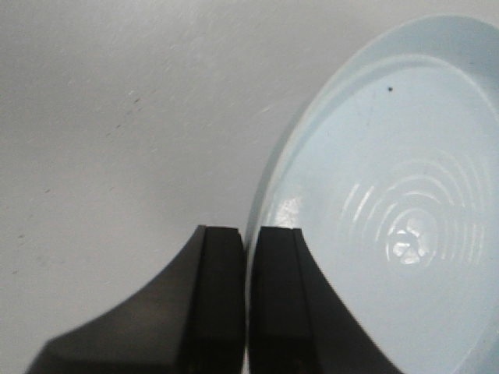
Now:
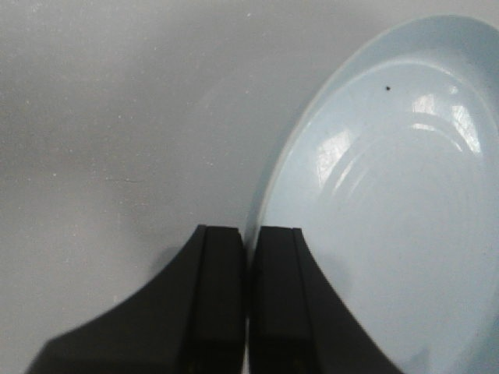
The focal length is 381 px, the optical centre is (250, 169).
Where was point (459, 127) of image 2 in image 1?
out of view
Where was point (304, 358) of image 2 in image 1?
on the gripper
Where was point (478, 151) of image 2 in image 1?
out of view
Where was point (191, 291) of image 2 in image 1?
on the gripper
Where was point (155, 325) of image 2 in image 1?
on the gripper
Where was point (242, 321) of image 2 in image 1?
on the gripper
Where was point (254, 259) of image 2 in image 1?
on the gripper
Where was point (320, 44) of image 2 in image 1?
out of view
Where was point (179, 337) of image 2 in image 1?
on the gripper
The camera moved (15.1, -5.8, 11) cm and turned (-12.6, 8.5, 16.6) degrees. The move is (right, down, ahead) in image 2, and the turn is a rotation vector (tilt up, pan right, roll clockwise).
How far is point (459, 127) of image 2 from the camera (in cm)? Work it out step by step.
Same point in image 1: out of view, so can't triangulate
Depth by eye ≈ 16.8 cm
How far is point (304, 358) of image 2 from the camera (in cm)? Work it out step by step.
Same point in image 1: it moves with the camera, so can't triangulate
Depth by eye ≈ 7.2 cm
